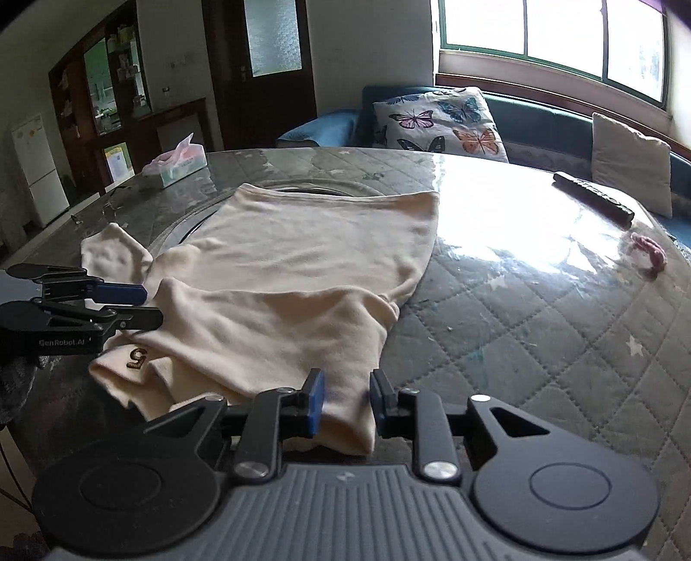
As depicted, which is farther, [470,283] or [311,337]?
[470,283]

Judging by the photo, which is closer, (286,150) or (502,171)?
(502,171)

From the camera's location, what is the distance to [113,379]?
0.576ft

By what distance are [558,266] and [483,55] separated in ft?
7.814

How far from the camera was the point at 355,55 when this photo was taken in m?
1.549

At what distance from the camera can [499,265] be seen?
0.921 ft

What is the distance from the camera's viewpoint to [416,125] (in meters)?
1.341

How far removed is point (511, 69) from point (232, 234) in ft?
8.094

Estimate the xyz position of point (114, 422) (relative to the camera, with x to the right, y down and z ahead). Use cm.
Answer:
(-16.8, 8.9, 17.6)

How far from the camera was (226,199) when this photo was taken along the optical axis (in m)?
0.452

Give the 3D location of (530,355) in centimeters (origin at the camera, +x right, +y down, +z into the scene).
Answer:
(13.1, 4.0, 20.1)

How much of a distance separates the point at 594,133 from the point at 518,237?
5.452 feet

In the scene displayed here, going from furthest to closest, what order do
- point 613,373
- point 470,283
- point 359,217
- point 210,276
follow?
point 359,217
point 210,276
point 470,283
point 613,373

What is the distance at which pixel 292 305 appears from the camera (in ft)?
0.765

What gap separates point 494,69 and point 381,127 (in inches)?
49.37

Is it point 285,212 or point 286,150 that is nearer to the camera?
point 285,212

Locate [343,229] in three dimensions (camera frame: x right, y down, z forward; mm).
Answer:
(-3, -77, 345)

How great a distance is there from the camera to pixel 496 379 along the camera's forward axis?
0.190 metres

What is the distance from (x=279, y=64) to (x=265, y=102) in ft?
1.145

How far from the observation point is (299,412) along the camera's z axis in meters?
0.098

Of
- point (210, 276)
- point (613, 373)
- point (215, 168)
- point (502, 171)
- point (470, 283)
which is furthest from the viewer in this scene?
point (215, 168)

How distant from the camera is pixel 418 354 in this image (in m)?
0.212

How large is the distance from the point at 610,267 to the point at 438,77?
2034 millimetres
